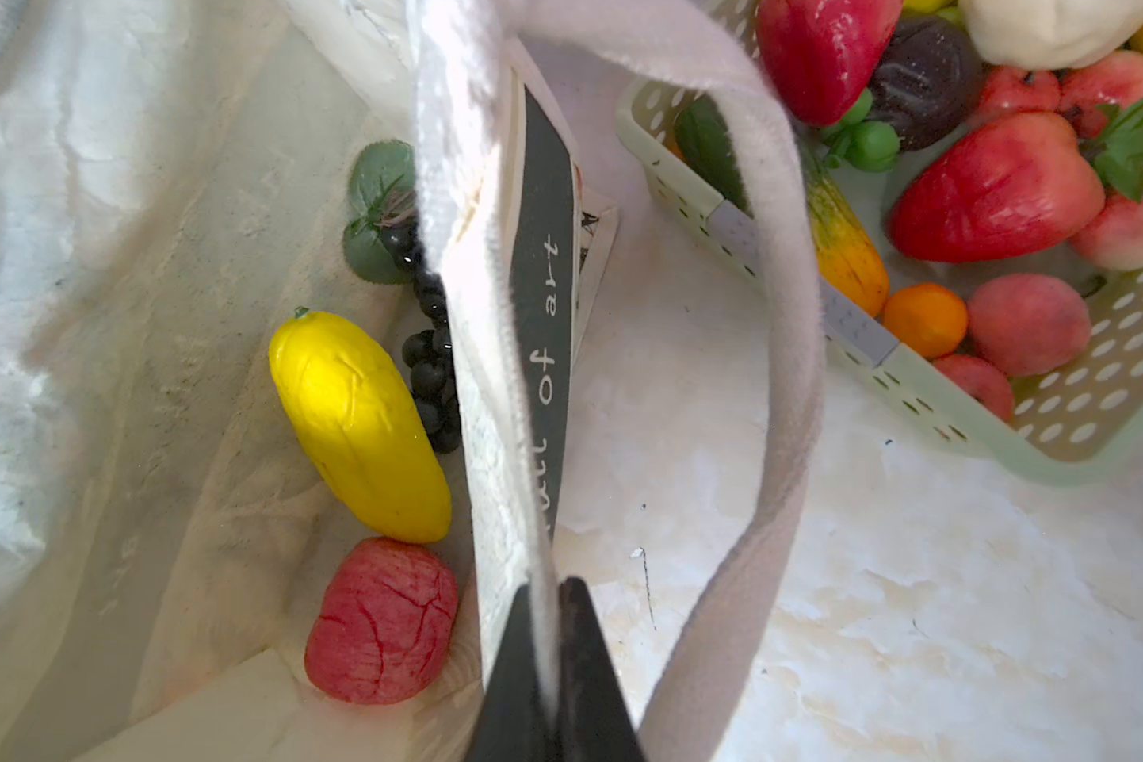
is the reddish round fruit thinner than 40 mm across
True or false? False.
What is the depth value of the reddish round fruit? 238 mm.
Say the depth of the yellow banana. 223 mm.
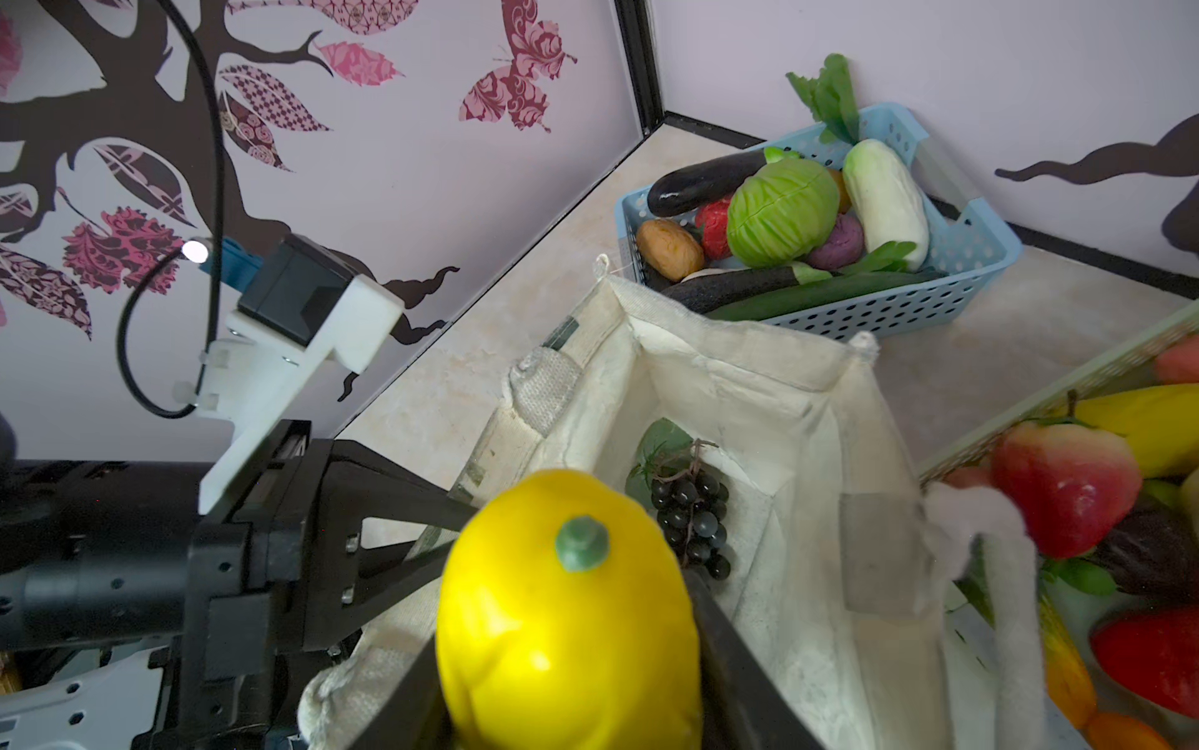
is the green cabbage thinner than 40 mm across
True or false? False.
What is the depth value of the green cabbage? 359 mm.
Say the depth of the white radish. 392 mm.
